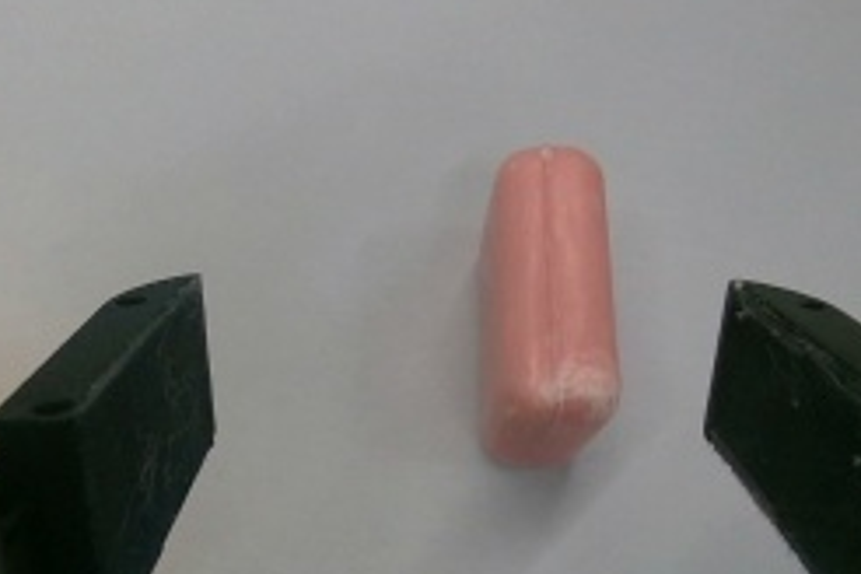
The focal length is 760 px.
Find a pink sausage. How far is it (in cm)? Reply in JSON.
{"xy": [551, 351], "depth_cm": 17.9}
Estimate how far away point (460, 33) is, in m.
0.288
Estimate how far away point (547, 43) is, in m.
0.286
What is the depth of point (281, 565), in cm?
21.1
